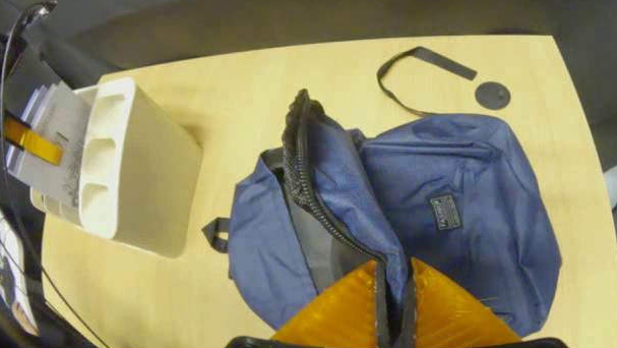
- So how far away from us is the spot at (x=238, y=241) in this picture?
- 16.6 inches.
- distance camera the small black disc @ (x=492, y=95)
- 16.2 inches.
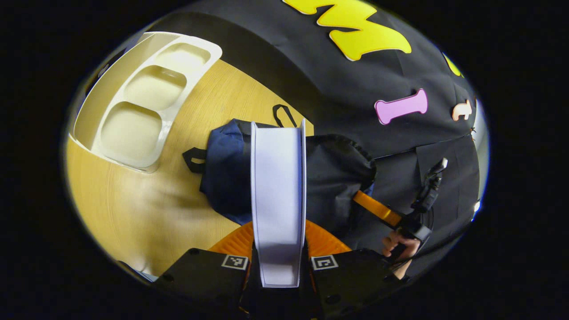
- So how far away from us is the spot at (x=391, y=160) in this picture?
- 27.2 inches.
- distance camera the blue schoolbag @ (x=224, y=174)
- 12.0 inches.
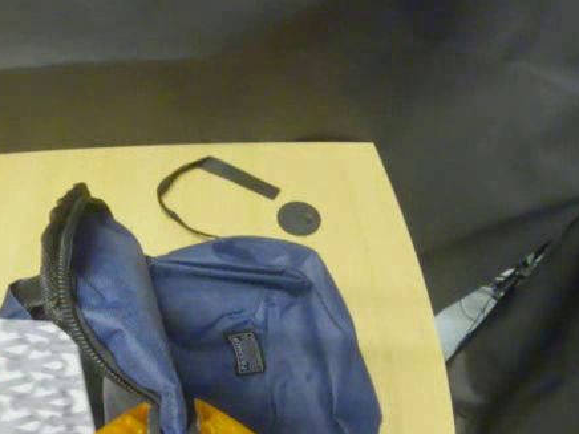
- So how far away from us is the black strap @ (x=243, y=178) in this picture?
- 22.4 inches.
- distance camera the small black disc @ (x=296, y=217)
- 21.2 inches.
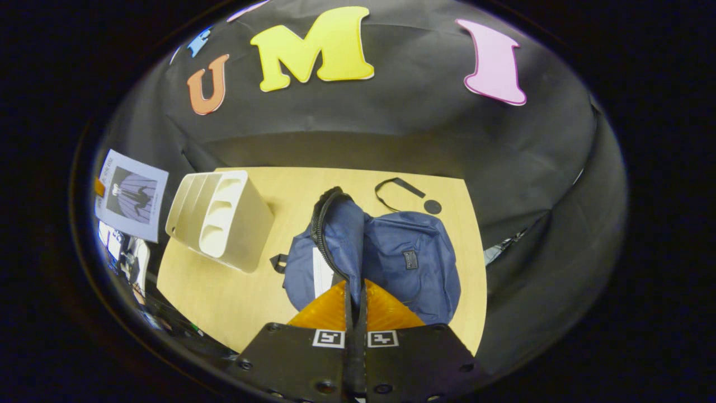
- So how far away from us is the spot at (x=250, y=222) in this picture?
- 14.9 inches.
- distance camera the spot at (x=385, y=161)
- 22.1 inches.
